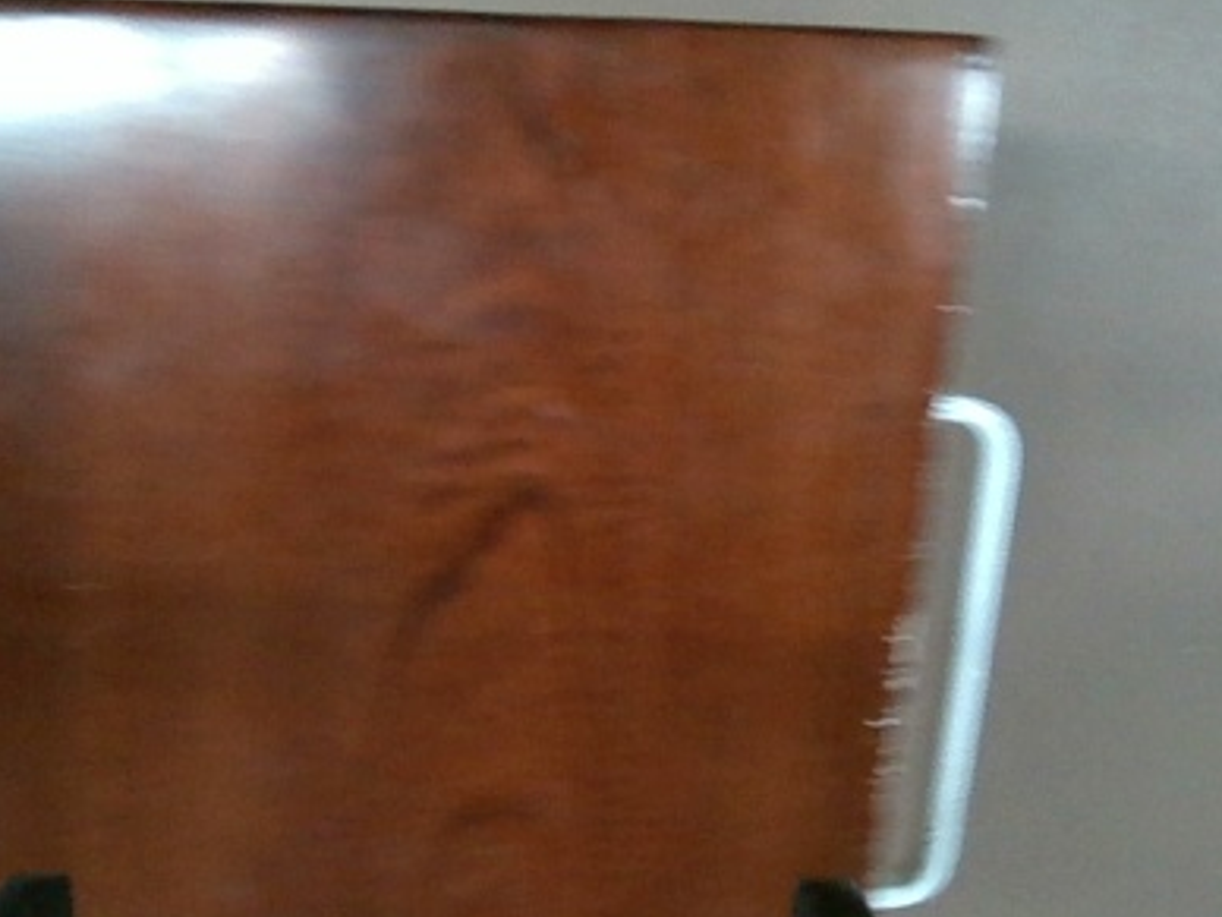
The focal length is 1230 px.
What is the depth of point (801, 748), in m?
0.321
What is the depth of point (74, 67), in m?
0.300
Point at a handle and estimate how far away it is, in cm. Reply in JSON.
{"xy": [990, 433], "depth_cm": 50.4}
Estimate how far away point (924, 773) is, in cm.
54.0
